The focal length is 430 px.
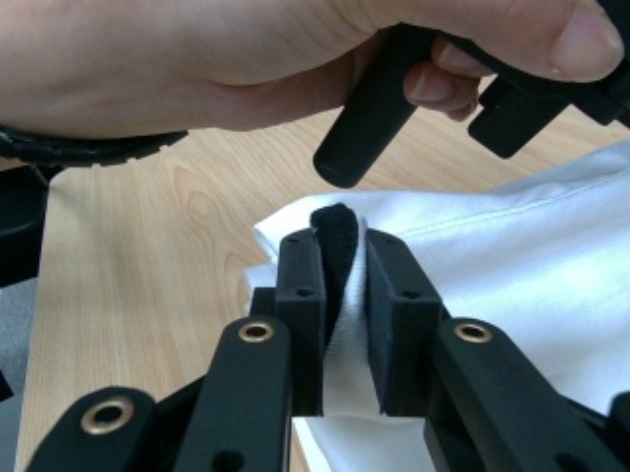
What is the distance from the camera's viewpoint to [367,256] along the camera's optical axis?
0.099 meters

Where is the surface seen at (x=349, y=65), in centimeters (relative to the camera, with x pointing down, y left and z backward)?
(-6.3, -1.3, -15.9)

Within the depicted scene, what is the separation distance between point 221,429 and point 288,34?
96mm

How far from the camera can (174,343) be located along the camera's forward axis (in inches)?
8.81

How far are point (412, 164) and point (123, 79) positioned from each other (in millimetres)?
241

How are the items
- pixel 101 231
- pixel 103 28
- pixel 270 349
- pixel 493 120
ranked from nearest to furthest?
1. pixel 270 349
2. pixel 103 28
3. pixel 493 120
4. pixel 101 231

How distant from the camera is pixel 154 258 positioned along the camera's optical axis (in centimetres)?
28.8

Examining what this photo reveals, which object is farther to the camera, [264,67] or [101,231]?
[101,231]

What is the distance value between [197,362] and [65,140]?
0.406 feet

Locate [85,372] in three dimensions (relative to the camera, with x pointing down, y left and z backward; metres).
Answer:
(0.071, 0.120, -0.218)

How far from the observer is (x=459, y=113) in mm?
158

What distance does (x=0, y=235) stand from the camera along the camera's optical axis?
33.4 centimetres

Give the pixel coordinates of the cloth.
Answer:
(560, 266)

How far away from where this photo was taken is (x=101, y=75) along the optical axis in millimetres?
121

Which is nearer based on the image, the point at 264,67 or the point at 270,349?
the point at 270,349

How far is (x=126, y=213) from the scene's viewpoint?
0.343 m

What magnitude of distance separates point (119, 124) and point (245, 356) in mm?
102

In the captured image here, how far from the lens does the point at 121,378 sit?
21.1 centimetres
